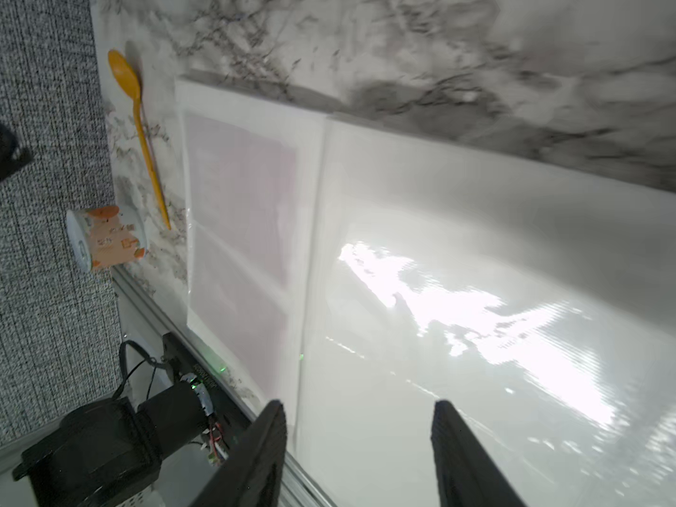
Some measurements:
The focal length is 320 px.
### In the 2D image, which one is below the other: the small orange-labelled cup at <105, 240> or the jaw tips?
In the 2D image, the jaw tips are below the small orange-labelled cup at <105, 240>.

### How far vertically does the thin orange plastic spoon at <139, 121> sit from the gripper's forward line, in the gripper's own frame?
In the gripper frame, the thin orange plastic spoon at <139, 121>'s up/down displacement from the approach line is 0.041 m up.

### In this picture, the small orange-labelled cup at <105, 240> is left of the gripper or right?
Horizontally, the small orange-labelled cup at <105, 240> is offset from the gripper to the left.

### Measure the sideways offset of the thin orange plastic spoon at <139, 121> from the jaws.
Taken left-right from the claw, the thin orange plastic spoon at <139, 121> is located 0.246 m to the left.

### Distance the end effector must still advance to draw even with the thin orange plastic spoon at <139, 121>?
The forward distance from the fingertips along the gripper's pointing direction to the thin orange plastic spoon at <139, 121> is 0.306 m.

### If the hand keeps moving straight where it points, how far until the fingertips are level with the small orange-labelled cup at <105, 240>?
Projected onto the approach axis, the distance from the fingertips to the small orange-labelled cup at <105, 240> comes to 0.282 m.

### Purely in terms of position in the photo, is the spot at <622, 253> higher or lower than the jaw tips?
The spot at <622, 253> is higher in the photo.

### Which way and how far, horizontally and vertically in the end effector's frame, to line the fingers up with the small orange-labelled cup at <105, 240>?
In gripper coordinates, pointing the fingers straight at the small orange-labelled cup at <105, 240> calls for a shift of 0.312 m to the left and 0.085 m down.

